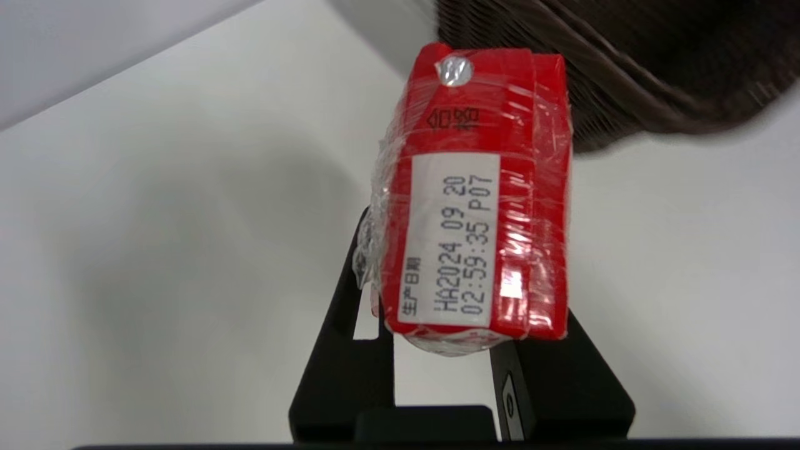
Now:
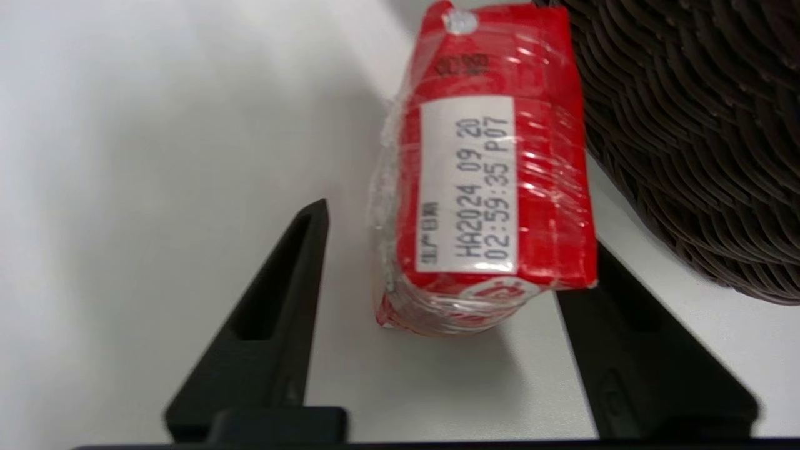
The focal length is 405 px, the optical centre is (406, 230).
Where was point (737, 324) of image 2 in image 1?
[591, 181]
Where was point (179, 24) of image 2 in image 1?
[230, 65]
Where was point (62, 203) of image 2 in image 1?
[191, 177]
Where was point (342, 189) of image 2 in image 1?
[347, 144]
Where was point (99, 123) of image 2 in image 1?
[199, 130]
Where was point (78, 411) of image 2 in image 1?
[230, 278]
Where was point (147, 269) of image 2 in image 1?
[247, 203]
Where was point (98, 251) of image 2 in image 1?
[218, 199]
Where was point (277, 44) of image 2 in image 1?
[292, 67]
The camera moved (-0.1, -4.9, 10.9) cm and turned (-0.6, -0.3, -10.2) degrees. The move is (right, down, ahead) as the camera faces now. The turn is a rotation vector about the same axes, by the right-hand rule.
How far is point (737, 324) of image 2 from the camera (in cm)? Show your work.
Match in image 1: (591, 181)
Lens distortion: small
With the camera's turn undone = (591, 181) rotated by (0.6, 0.3, 10.2) degrees = (600, 210)
Disparity in x = 600 - 737 = -137 px
Pixels from centre = 600 - 406 = 194 px
Depth = (focal length * move right - pixels from centre * move ahead) / disparity = (405 * (-0.1) - 194 * 10.9) / (-137) = (-40.5 - 2114.6) / (-137) = -2155.1 / (-137) = 15.7 cm
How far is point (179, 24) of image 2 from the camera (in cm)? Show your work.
Match in image 1: (230, 65)
Lens distortion: small
With the camera's turn undone = (230, 65) rotated by (0.6, 0.3, 10.2) degrees = (264, 32)
Disparity in x = 264 - 179 = 85 px
Pixels from centre = 264 - 406 = -142 px
Depth = (focal length * move right - pixels from centre * move ahead) / disparity = (405 * (-0.1) - (-142) * 10.9) / 85 = (-40.5 - (-1547.8)) / 85 = 1507.3 / 85 = 17.7 cm
